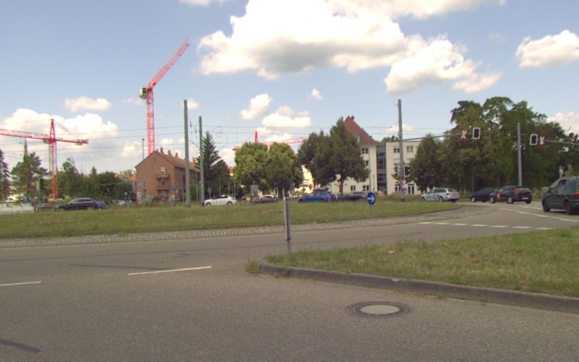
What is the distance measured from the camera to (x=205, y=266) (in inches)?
383

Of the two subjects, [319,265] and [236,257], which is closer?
[319,265]

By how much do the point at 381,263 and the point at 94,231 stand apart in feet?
39.6

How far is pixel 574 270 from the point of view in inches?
259

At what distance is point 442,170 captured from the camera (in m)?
76.5

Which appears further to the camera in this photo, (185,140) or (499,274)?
(185,140)

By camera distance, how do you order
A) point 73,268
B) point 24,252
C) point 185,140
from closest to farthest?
point 73,268 < point 24,252 < point 185,140

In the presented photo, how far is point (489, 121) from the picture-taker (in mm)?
67032

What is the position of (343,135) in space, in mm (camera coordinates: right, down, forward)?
(8010, -6575, 76238)

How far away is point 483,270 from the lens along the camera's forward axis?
690cm

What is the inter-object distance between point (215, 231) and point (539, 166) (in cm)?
6923

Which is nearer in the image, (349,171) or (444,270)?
(444,270)

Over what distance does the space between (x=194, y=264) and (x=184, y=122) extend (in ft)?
107

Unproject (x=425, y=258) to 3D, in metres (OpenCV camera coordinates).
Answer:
(2.08, 1.16, 7.79)

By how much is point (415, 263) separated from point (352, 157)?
218 feet

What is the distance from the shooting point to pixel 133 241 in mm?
14944

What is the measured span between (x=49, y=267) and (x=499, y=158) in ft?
210

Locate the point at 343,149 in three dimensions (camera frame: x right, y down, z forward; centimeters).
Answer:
(779, -437, 7394)

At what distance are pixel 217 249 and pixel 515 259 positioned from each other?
23.7 feet

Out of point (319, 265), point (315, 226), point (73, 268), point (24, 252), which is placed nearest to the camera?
point (319, 265)

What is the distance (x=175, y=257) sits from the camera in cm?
1132

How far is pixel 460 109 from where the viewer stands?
2777 inches

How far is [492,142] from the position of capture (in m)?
62.9
